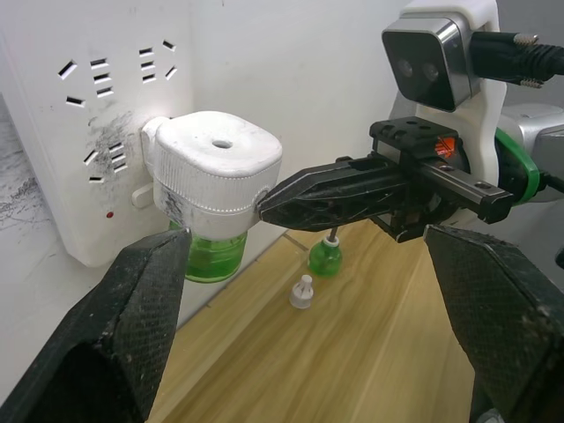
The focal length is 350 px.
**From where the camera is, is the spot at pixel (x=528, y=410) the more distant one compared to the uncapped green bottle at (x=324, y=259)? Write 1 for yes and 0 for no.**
0

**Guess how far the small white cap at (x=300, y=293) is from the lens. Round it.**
Somewhere near 39 centimetres.

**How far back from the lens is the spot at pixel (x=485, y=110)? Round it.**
The camera is 15 centimetres from the spot at pixel (x=485, y=110).

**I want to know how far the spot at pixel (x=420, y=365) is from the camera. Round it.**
Close to 37 centimetres.

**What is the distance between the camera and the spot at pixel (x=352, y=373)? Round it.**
35 centimetres from the camera.

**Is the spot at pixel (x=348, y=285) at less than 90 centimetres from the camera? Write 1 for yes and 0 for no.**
1

